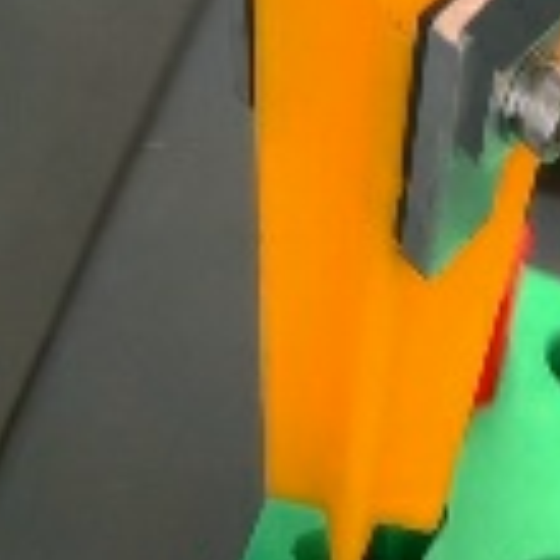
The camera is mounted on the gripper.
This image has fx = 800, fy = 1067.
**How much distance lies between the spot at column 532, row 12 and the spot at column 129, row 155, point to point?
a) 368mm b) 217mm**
a

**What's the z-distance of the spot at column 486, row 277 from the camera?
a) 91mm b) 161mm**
b

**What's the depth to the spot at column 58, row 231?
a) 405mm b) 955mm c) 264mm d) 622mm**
a

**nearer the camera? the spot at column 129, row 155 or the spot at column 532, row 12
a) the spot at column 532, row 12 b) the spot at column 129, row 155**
a

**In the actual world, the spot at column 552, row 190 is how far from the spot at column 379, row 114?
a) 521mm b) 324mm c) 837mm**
b

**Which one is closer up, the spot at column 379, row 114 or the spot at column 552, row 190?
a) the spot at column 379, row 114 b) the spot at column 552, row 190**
a

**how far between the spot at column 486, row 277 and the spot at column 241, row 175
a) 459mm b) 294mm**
b

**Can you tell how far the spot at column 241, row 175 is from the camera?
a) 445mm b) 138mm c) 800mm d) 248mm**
a

